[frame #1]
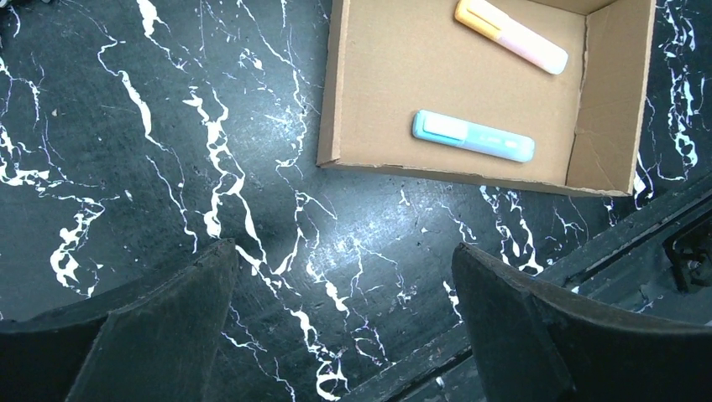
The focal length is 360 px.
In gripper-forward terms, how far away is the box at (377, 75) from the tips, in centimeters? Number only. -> 19.9
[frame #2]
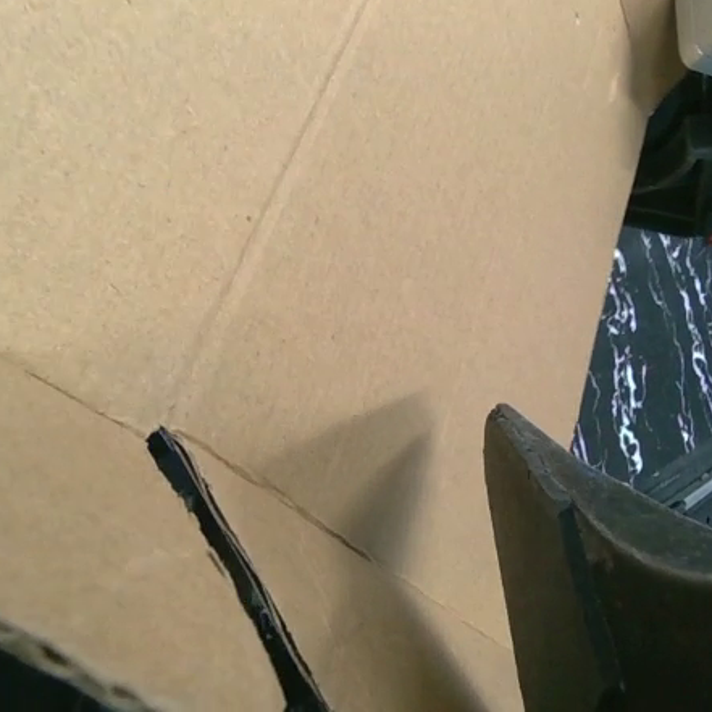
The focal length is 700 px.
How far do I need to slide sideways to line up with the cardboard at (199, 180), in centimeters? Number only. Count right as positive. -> -3.2
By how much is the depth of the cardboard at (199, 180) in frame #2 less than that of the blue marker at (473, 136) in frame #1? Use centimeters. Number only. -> 18.5
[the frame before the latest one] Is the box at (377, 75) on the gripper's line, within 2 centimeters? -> No
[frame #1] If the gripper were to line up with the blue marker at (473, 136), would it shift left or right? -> right
